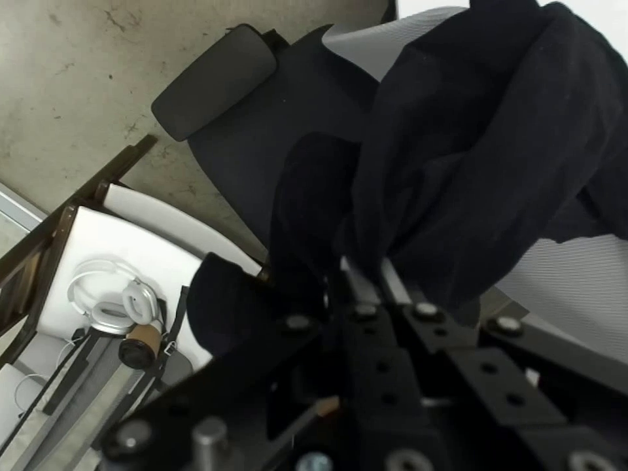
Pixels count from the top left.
How far does the camera sit from the black armrest near (214,82)? approx. 78.3 cm
For point (84,282) and point (54,131), whose distance to the camera is larger? point (54,131)
Point (69,347) — depth? approx. 112.3 cm
Is point (510,187) or is point (420,296) the farther one from the camera? point (510,187)
camera to point (235,349) distance pls approx. 11.0 cm
If you stretched a string from point (420,296) straight to point (229,390), how long would it be? approx. 7.7 cm
I'm wondering how far the black armrest near (214,82) is from point (69,347). approx. 75.9 cm
What's the z-distance of point (229,390) from the camera? approx. 9.6 cm
